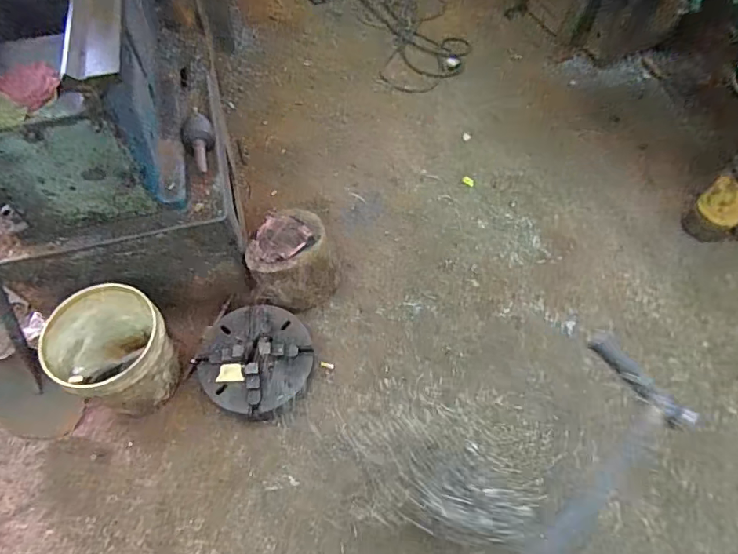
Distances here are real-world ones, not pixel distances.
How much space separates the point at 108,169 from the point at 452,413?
0.978 m

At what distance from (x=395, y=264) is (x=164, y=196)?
775mm

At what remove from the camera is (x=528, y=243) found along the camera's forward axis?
1.713m

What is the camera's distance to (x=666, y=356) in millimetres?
1528

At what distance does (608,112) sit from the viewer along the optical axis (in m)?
2.008

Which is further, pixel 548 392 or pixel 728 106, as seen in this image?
pixel 728 106

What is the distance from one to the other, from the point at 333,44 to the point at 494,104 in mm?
853

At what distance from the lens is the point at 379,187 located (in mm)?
1831

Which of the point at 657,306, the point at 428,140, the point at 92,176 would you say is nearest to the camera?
the point at 92,176

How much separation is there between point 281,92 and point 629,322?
1.672 m

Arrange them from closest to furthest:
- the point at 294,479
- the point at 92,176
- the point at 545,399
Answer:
the point at 92,176 → the point at 294,479 → the point at 545,399

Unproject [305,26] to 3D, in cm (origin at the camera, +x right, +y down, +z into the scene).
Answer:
(-32.6, -126.8, 238.0)

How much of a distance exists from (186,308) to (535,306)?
1111mm

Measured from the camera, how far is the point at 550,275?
164.6 centimetres

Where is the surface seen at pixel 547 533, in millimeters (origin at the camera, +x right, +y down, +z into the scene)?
(466, 676, 1277)

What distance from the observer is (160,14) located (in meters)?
1.757

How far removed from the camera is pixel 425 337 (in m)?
1.510

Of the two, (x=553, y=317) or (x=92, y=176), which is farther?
(x=553, y=317)

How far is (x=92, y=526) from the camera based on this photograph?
47.05 inches

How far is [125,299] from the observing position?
1.351 m

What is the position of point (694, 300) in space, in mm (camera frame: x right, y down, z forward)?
(1035, 77, 1596)

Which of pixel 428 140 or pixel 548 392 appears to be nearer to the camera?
pixel 548 392

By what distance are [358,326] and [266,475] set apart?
0.521 m
